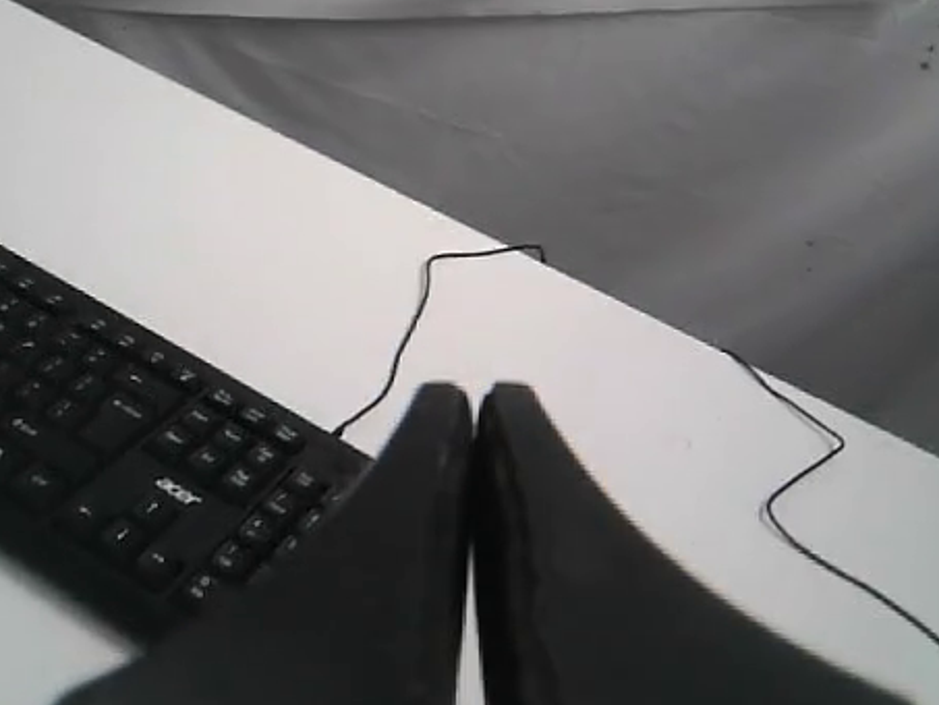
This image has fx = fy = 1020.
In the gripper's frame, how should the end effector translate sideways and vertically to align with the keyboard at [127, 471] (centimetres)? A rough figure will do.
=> Move 15 cm to the left and 19 cm down.
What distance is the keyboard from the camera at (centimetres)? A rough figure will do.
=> 46 cm from the camera.
